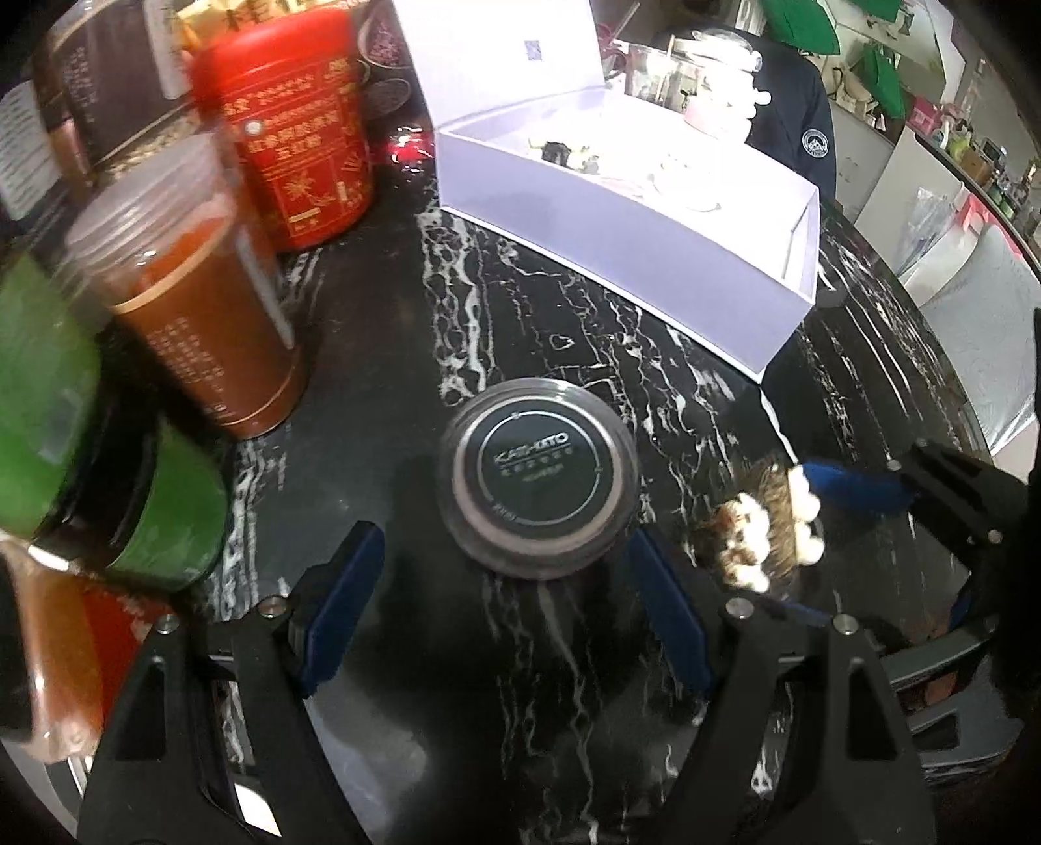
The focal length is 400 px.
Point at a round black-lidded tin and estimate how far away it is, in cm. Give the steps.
Position in the image: (536, 480)
Edge pixels: (436, 466), (638, 492)
Span in the image = √((638 − 436)² + (492 − 466)²) = 204 px
True span ≈ 6.6 cm
Distance = focal length × true span ÷ span in the image = 400 × 6.6 ÷ 204 = 12.9 cm
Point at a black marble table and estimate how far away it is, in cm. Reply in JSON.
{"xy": [520, 338], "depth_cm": 18.8}
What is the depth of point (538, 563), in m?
0.112
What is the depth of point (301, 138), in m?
0.154
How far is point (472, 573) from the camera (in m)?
0.134
